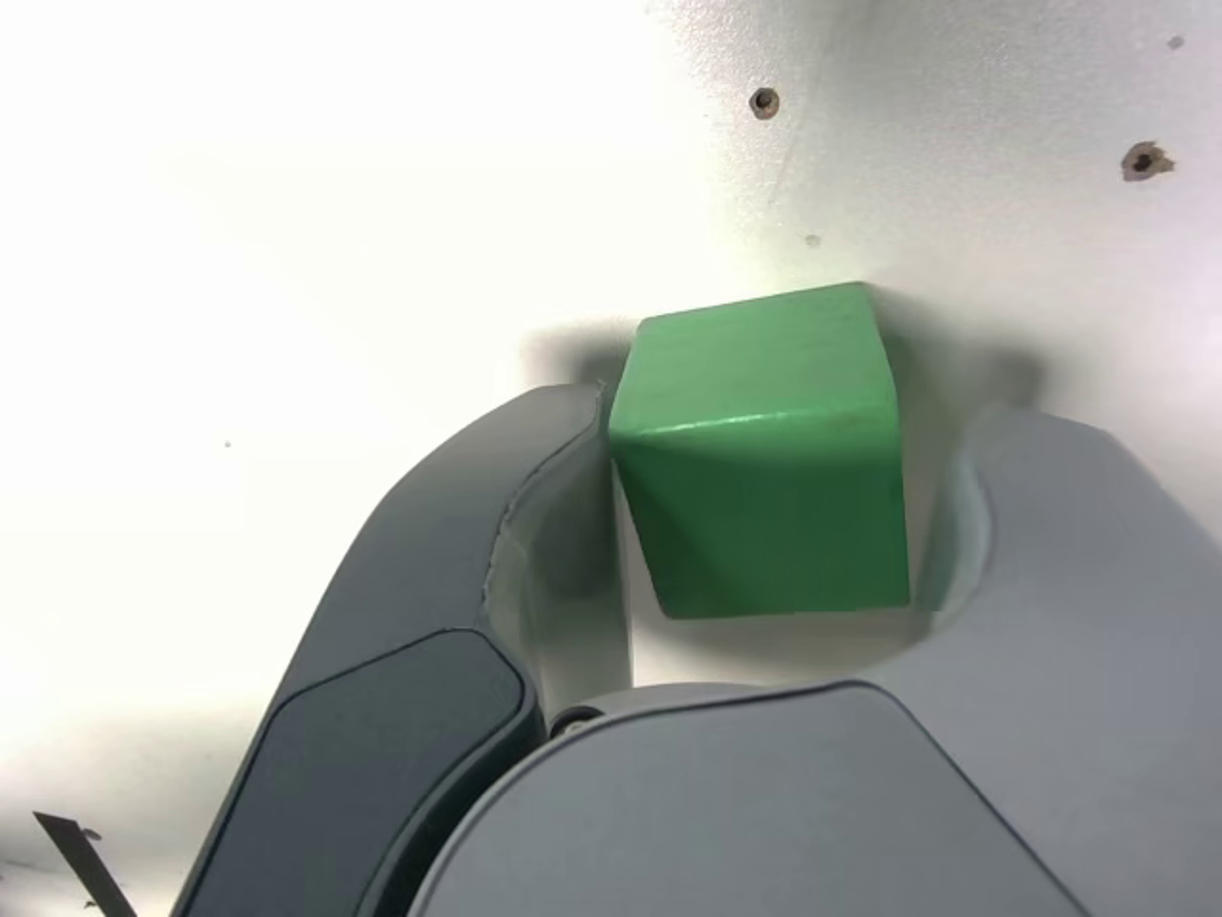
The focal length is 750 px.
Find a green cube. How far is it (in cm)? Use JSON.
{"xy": [753, 415], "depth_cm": 10.0}
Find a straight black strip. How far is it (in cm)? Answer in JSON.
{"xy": [65, 831], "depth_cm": 32.2}
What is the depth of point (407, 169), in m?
0.129
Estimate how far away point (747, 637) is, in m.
0.182
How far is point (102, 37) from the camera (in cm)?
12.5
